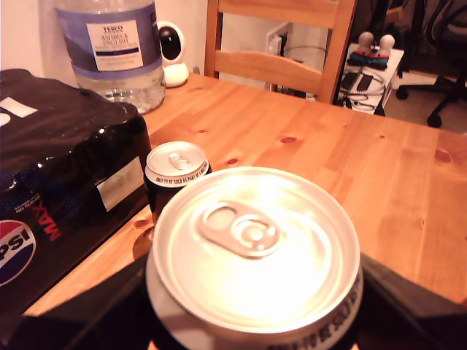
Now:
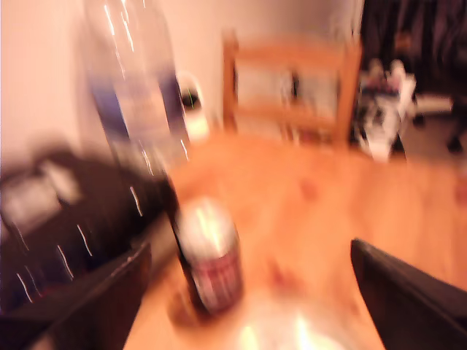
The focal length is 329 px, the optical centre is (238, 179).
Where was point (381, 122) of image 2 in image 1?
[365, 89]
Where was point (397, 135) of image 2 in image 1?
[380, 104]
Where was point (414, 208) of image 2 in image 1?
[394, 164]
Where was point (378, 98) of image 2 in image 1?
[364, 66]
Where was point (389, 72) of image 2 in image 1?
[377, 42]
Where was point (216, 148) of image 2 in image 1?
[195, 95]
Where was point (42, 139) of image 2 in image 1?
[0, 66]
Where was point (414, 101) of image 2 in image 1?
[399, 75]
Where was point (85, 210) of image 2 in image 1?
[41, 136]
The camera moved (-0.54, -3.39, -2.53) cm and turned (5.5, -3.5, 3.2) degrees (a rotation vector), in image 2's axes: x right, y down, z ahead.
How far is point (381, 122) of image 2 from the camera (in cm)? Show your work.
Match in image 1: (365, 89)
Lens distortion: small
Corrected for the turn = (365, 89) rotated by (-5.5, 3.5, -3.2) degrees = (381, 113)
Parallax in y = 113 - 122 = -9 px, too small to triangulate
Depth by eye ≈ 147.7 cm
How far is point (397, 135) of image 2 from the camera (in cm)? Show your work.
Match in image 1: (380, 104)
Lens distortion: small
Corrected for the turn = (380, 104) rotated by (-5.5, 3.5, -3.2) degrees = (398, 127)
Parallax in y = 127 - 135 = -8 px, too small to triangulate
Depth by eye ≈ 143.5 cm
